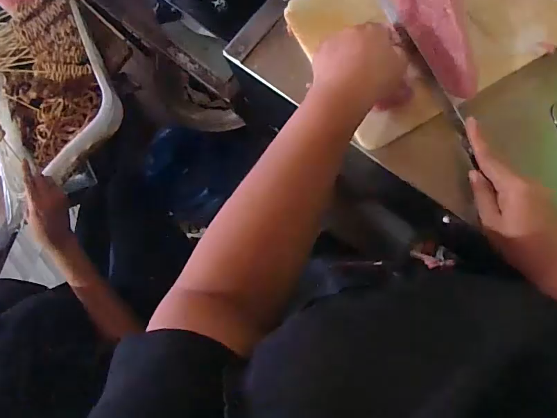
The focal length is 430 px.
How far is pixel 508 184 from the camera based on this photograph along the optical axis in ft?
1.063

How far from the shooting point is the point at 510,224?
0.317m

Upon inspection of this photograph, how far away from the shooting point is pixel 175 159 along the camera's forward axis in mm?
998

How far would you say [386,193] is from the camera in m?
0.509

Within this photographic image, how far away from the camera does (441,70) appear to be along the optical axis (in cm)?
37.4

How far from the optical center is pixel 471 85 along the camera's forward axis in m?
0.378

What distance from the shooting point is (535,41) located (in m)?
0.375

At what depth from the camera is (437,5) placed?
367 mm
